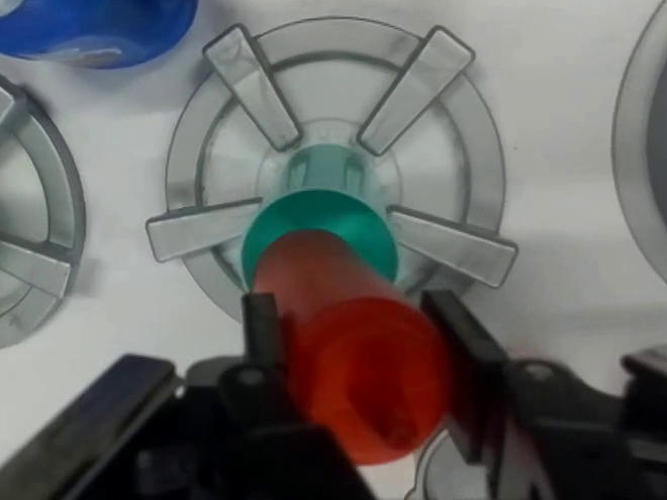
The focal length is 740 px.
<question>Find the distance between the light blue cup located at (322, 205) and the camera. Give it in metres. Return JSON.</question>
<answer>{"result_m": 0.234}</answer>
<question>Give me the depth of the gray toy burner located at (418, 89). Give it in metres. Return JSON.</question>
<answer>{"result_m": 0.271}</answer>
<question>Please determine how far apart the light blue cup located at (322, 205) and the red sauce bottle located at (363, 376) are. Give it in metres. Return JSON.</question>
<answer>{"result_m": 0.100}</answer>
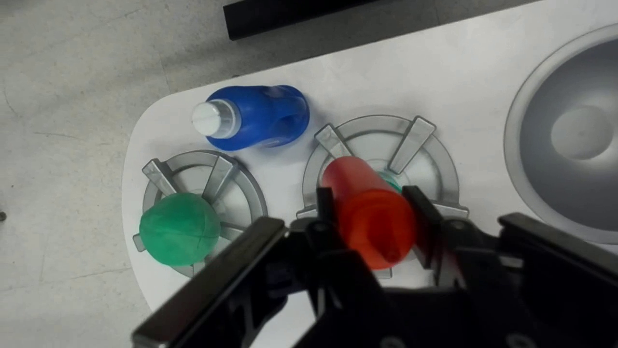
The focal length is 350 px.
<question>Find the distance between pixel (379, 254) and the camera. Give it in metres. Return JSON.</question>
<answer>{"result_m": 0.143}</answer>
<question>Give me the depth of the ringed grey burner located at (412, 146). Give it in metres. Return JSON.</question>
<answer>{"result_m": 0.282}</answer>
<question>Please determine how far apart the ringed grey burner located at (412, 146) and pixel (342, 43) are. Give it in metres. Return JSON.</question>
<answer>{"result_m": 0.526}</answer>
